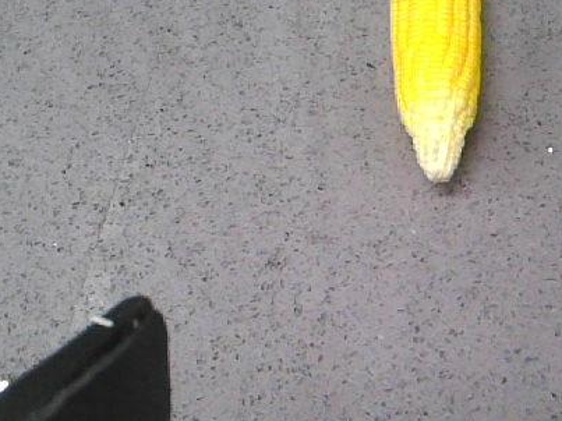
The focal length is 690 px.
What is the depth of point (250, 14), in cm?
41.9
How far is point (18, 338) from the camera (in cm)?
29.5
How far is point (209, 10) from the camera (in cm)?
42.0
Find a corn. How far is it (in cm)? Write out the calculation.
Pixel: (437, 29)
Edges: (391, 47), (483, 47)
Size in the image = 483 - 391 = 92 px
Physical size ~ 4.7 cm
Depth = focal length * physical size / size in the image = 690 * 4.7 / 92 = 35.2 cm
